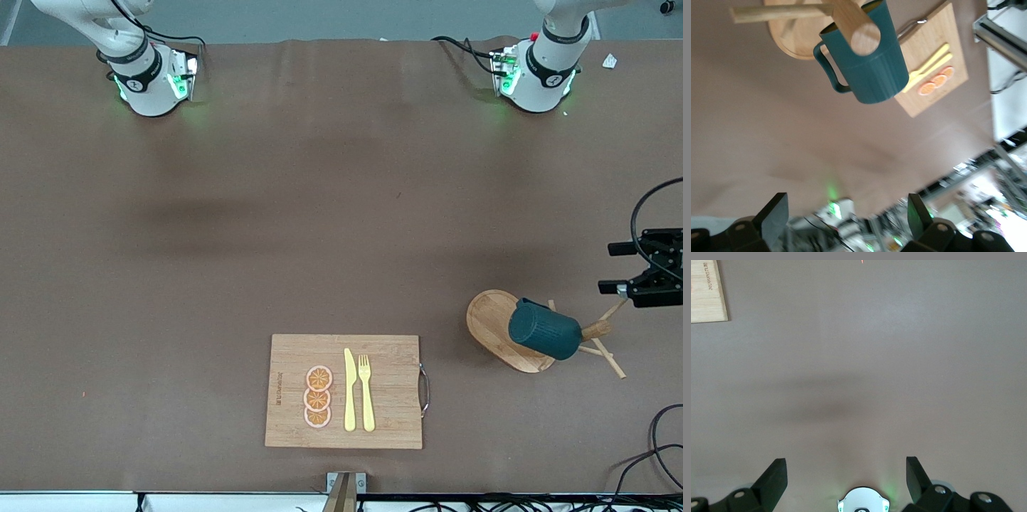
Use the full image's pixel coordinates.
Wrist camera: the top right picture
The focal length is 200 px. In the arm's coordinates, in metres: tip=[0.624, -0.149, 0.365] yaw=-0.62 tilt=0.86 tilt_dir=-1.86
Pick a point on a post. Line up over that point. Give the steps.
Post: at (864, 36)
Going straight down, the gripper lands at: (784, 24)
Error right in the picture ≈ 0.046 m
Error up in the picture ≈ 0.096 m (measured parallel to the ground, though from here the point appears below the landing spot)
Picture right, in the arm's axes = (cos(yaw), sin(yaw)) = (cos(-0.62), sin(-0.62)) = (0.814, -0.581)
Picture up, in the arm's axes = (-sin(yaw), cos(yaw)) = (0.581, 0.814)
Move = error right * picture right + error up * picture up = 0.046 * (0.814, -0.581) + 0.096 * (0.581, 0.814) = (0.093, 0.051) m
Target = tip + move = (0.624, -0.149) + (0.093, 0.051) = (0.717, -0.098) m
Distance to move = sqrt(0.093^2 + 0.051^2) = 0.106 m
Already lined up (within 0.02 m)? 0.106 >= 0.02, so no
